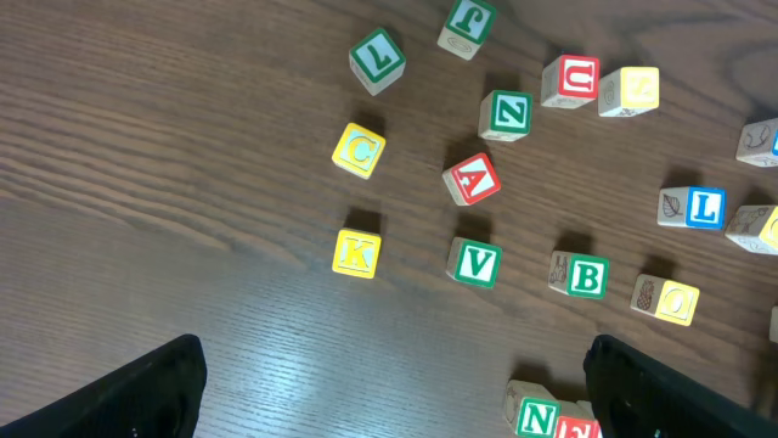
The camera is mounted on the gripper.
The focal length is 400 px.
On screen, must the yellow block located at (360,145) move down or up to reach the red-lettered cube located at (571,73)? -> up
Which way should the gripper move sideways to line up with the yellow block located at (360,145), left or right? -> left
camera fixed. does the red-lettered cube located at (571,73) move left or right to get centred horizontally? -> left
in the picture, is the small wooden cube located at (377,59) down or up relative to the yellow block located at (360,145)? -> up
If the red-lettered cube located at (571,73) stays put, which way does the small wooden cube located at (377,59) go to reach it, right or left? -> right
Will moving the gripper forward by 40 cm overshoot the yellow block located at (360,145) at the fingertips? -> Yes.
